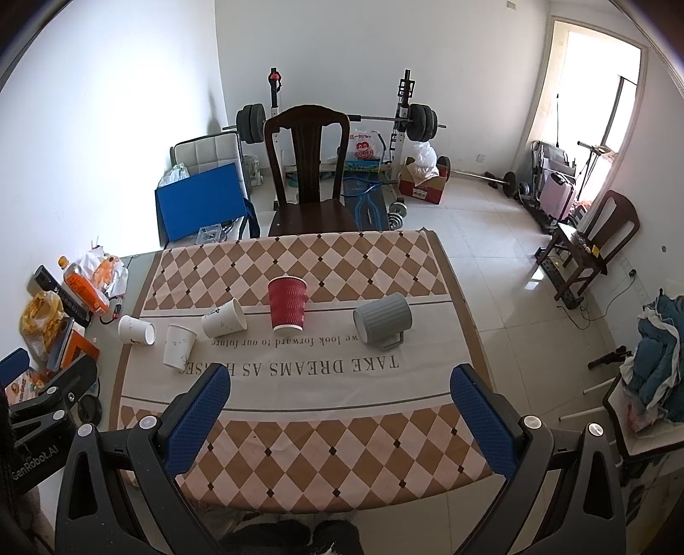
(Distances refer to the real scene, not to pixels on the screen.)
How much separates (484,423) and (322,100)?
2.462 metres

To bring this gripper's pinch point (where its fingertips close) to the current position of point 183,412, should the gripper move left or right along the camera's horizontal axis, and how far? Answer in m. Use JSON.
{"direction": "left", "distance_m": 0.057}

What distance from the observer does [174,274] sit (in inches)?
26.52

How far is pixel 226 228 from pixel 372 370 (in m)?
1.073

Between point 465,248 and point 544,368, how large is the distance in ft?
3.435

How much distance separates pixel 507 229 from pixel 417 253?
1861mm

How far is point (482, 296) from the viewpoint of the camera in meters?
1.548

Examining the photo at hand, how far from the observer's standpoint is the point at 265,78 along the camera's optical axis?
162.6 cm

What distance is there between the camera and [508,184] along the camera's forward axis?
2.314 m

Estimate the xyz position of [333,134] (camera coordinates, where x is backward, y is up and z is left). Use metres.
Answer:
(-2.022, 1.366, 0.055)

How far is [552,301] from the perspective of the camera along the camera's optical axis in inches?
60.76

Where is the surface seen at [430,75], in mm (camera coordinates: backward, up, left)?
(-1628, 1884, -788)

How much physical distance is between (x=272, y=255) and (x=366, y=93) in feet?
6.532

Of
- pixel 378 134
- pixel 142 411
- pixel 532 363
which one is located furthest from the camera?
pixel 378 134

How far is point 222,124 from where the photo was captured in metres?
1.824

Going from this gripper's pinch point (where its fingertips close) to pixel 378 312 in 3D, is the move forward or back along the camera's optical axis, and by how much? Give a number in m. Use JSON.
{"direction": "forward", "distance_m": 0.395}

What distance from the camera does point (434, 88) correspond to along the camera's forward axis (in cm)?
172.8

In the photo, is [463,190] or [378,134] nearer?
[378,134]

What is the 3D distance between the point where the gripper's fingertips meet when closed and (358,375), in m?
0.422

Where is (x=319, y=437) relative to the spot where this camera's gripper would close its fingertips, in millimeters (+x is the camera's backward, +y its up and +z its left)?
(-316, -243, 40)

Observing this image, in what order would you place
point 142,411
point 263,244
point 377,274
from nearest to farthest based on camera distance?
point 142,411, point 377,274, point 263,244

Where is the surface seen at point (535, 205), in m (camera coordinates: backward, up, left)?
(-2.207, 0.946, -2.158)

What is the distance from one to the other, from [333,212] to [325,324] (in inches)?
36.45

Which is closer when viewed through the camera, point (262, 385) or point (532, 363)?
point (262, 385)

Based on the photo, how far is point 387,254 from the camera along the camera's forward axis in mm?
729

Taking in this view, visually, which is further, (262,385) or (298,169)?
(298,169)

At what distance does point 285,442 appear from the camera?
1.433 ft
